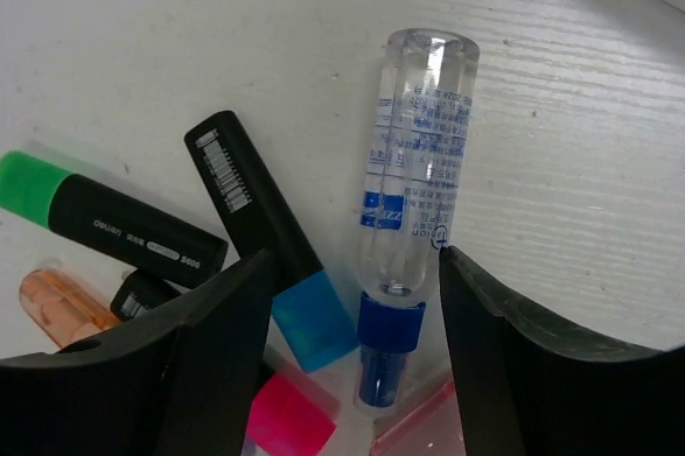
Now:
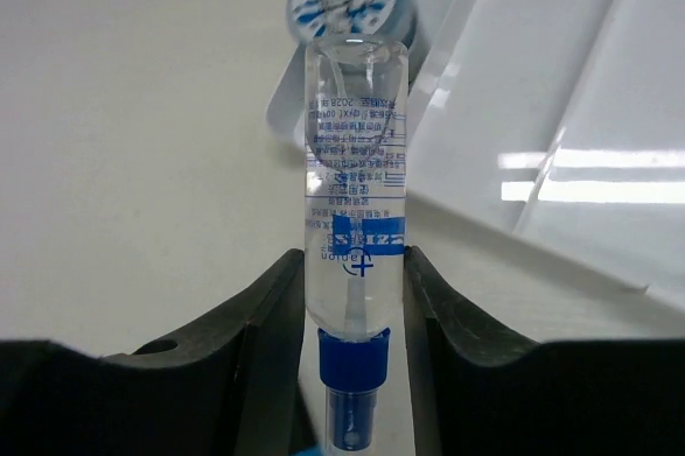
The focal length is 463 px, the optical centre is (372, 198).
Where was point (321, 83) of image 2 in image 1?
moved
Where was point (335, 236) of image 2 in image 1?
moved
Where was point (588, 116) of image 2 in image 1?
out of view
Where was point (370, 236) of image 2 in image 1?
moved
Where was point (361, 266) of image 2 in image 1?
moved
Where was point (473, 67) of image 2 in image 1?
out of view
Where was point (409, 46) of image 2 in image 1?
out of view
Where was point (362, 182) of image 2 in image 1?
moved
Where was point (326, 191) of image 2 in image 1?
moved
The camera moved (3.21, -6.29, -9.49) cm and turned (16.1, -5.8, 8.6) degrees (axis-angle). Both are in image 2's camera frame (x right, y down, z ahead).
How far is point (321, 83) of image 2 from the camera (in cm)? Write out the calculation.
Match in image 1: it moved, so can't triangulate
Depth ≈ 13.6 cm
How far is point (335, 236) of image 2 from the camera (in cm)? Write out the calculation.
Match in image 1: it moved, so can't triangulate
Depth ≈ 13.2 cm
